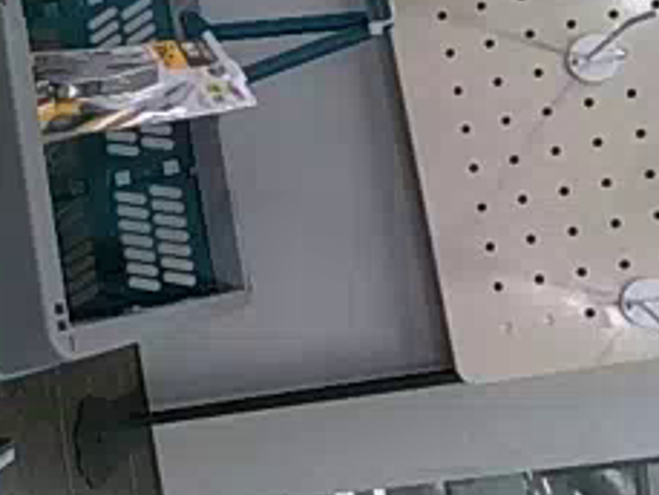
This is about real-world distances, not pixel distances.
How far do you reckon the spot at (631, 237) is from the spot at (401, 450)?
Answer:
About 9.1 inches.
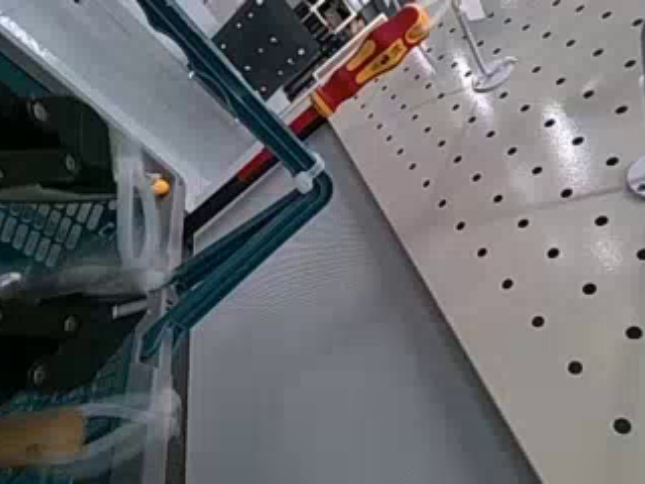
How far do you reckon the spot at (355, 83) is from the spot at (89, 234)?
Answer:
About 8.5 inches.
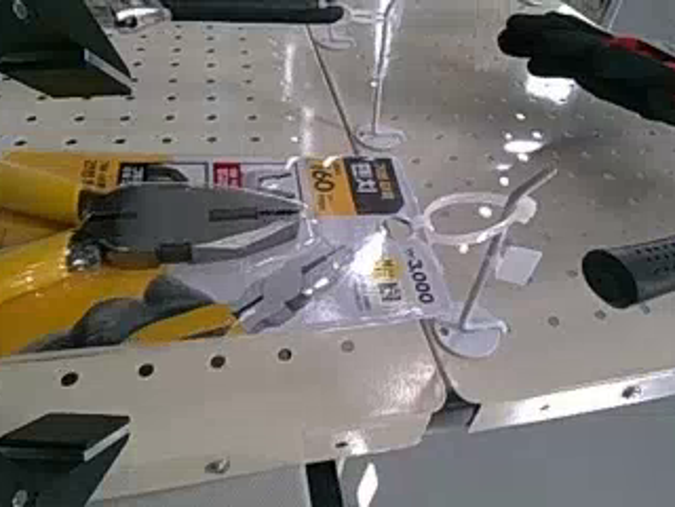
How far do you reckon the spot at (581, 237) is from the spot at (460, 117)?
Answer:
About 5.8 inches.
